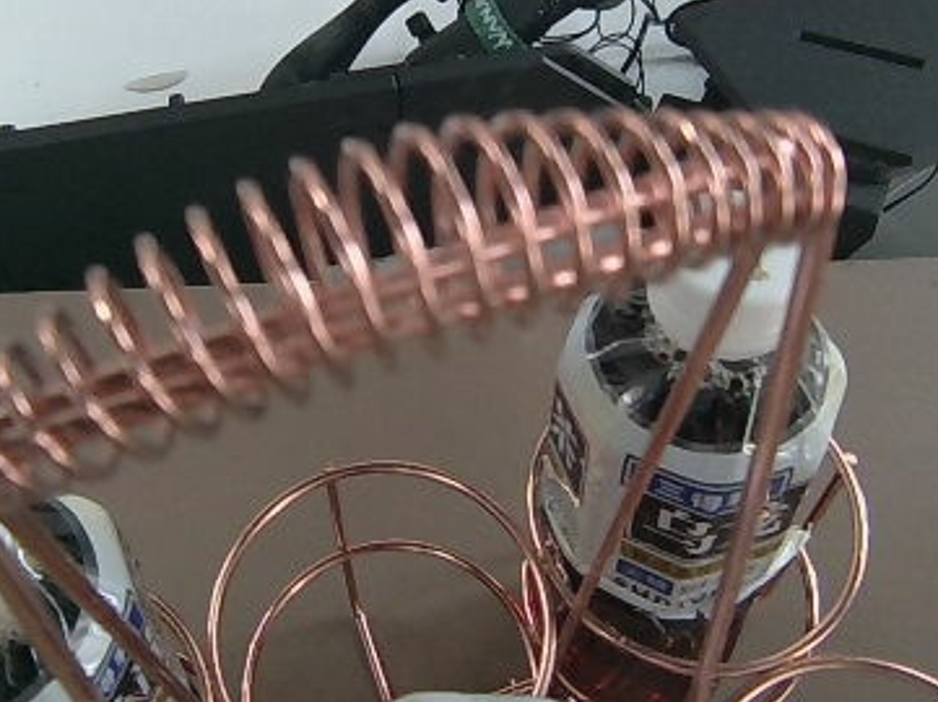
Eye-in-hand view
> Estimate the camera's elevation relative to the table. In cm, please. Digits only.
41.2
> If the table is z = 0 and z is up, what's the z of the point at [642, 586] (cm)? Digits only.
12.1
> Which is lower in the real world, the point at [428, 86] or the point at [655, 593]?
point at [428, 86]
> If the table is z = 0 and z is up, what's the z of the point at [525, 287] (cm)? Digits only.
31.9
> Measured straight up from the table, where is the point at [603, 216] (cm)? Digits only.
32.0
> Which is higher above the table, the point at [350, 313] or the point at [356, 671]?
point at [350, 313]
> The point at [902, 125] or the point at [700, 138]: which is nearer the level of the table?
point at [902, 125]
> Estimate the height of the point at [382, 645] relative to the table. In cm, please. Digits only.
0.0
